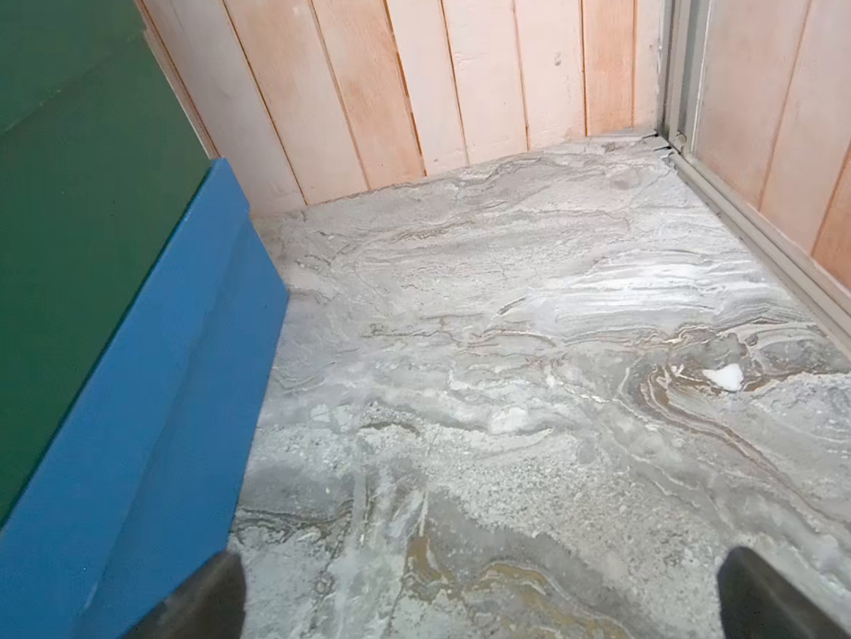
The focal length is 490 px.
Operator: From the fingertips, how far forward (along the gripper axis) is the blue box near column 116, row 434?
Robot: About 0.100 m, forward only.
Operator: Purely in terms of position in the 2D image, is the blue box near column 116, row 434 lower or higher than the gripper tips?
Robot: The blue box near column 116, row 434 is higher in the 2D image.
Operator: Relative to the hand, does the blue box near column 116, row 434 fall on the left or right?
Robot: I'd say left.
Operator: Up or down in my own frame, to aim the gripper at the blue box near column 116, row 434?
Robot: It's down.
